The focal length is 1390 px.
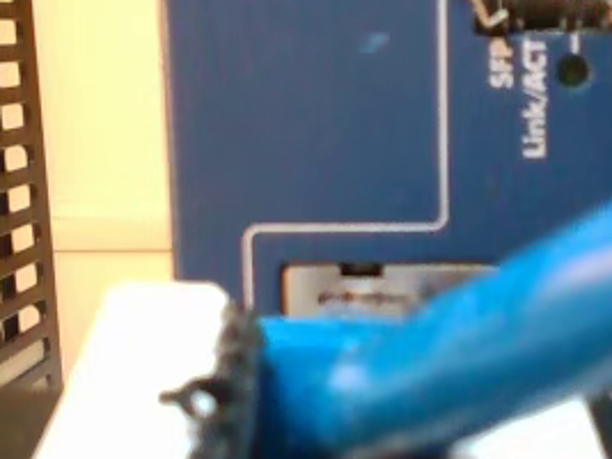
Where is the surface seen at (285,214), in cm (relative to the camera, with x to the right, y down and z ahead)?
(-0.2, -0.1, 11.0)

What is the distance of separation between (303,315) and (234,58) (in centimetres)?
2.0

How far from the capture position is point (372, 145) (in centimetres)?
10.8

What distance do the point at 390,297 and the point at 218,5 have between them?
0.03 m

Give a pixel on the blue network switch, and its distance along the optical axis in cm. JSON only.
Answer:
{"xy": [306, 69], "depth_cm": 10.7}

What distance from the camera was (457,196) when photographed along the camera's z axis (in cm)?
10.7

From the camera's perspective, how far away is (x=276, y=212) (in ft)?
0.36

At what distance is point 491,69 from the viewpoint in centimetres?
10.5

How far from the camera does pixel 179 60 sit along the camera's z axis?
0.358ft

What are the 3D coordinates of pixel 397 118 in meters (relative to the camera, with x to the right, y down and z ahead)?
(0.007, -0.008, 0.107)

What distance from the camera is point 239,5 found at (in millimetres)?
107

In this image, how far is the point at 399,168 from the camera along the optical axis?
0.11m

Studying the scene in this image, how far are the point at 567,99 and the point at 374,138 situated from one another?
15mm

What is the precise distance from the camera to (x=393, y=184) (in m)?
0.11
